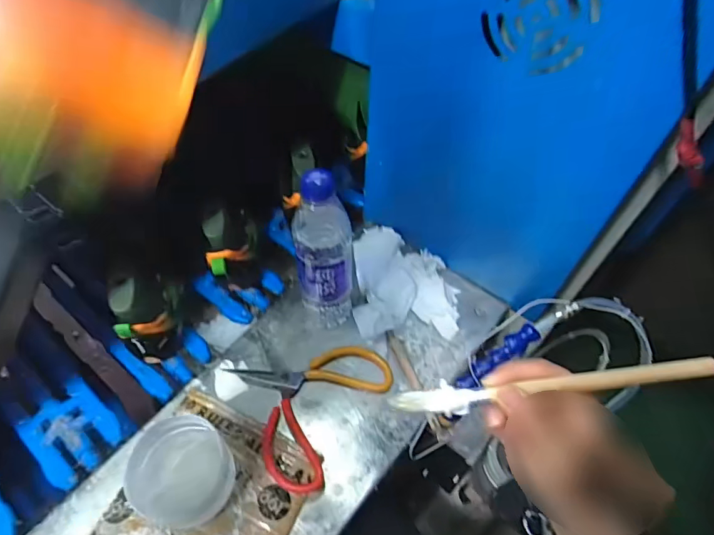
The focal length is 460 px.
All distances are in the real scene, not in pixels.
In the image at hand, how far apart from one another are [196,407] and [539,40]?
50.1 cm

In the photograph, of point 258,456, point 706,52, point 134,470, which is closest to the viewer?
point 706,52

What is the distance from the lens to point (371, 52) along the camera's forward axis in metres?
0.510

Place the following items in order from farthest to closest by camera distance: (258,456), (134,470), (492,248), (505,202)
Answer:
(492,248) → (505,202) → (258,456) → (134,470)

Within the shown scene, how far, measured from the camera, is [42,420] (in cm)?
55.2

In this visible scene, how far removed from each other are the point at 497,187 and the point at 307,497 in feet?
1.320

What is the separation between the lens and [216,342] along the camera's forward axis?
2.354ft

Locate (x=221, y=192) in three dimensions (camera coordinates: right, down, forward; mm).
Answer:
(-179, -98, 594)

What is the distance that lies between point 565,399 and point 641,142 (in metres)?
0.228

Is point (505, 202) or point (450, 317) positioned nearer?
point (505, 202)

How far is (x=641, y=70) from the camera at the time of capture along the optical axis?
0.372m

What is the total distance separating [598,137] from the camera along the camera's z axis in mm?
417

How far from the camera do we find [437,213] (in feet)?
2.108

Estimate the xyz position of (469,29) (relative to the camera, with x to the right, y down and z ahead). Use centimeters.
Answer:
(9.9, -21.3, 42.6)

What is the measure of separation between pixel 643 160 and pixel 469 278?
0.943 feet

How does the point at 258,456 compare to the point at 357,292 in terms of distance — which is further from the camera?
the point at 357,292

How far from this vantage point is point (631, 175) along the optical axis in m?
0.415

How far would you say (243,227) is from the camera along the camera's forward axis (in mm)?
644

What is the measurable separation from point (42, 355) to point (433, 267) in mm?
550

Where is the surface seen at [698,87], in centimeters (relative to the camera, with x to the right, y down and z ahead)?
(23.6, -12.6, 34.9)

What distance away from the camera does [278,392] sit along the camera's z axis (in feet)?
1.787

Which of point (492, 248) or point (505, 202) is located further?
point (492, 248)

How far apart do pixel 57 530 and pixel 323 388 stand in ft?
1.033
